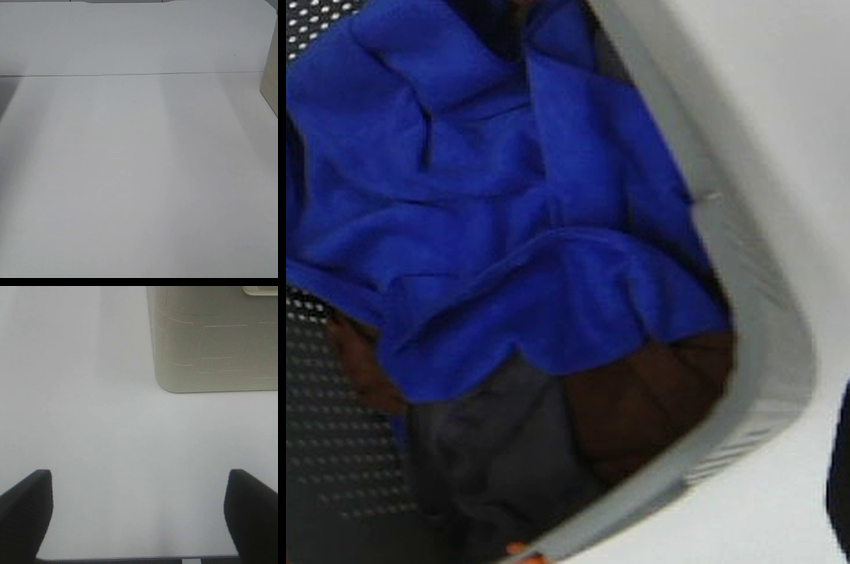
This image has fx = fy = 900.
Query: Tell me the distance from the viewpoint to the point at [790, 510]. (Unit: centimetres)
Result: Roughly 49.0 centimeters
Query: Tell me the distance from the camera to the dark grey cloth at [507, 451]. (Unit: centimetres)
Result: Roughly 48.8 centimeters
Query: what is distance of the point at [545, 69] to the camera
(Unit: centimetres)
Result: Roughly 47.5 centimeters
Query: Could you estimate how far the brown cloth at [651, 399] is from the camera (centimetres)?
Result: Roughly 47.5 centimeters
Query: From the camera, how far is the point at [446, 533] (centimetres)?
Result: Roughly 51.4 centimeters
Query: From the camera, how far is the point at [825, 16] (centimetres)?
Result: Roughly 52.5 centimeters
